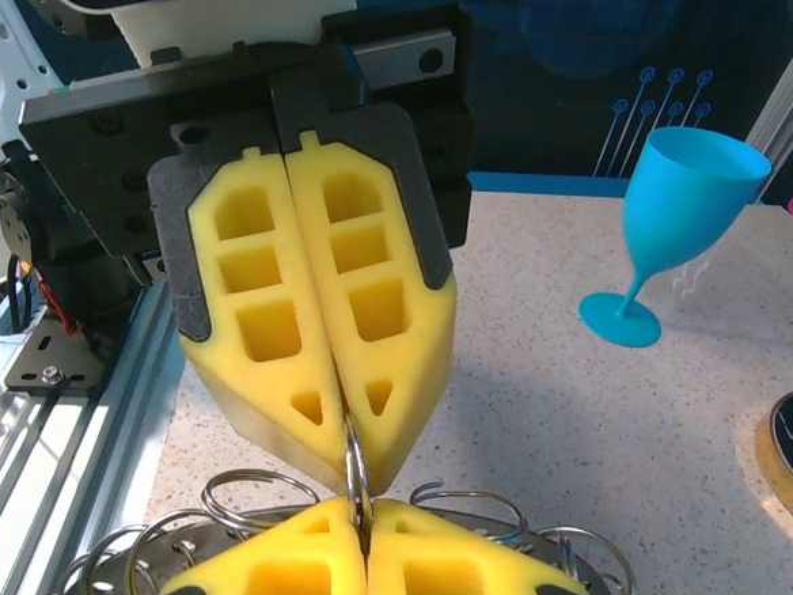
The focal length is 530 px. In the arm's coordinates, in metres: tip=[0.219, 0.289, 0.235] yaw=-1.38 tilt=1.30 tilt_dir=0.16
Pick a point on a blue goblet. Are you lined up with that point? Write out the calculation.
Blue goblet: pixel (676, 218)
Where the gripper would land if lowered vertically: (368, 528)
Offset right in the image ≈ 0.236 m
Offset up in the image ≈ 0.292 m
Image right, in the arm's axes = (cos(yaw), sin(yaw)) = (cos(-1.38), sin(-1.38)) = (0.190, -0.982)
Image up, in the arm's axes = (-sin(yaw), cos(yaw)) = (0.982, 0.190)
Move = offset right · image right + offset up · image up = 0.236 · (0.190, -0.982) + 0.292 · (0.982, 0.190) = (0.332, -0.176) m
New position = tip + move = (0.219, 0.289) + (0.332, -0.176) = (0.551, 0.113) m
Distance to move = √(0.332² + (-0.176)²) = 0.376 m
Lined up (within 0.02 m)? 0.376 ≥ 0.02, so no
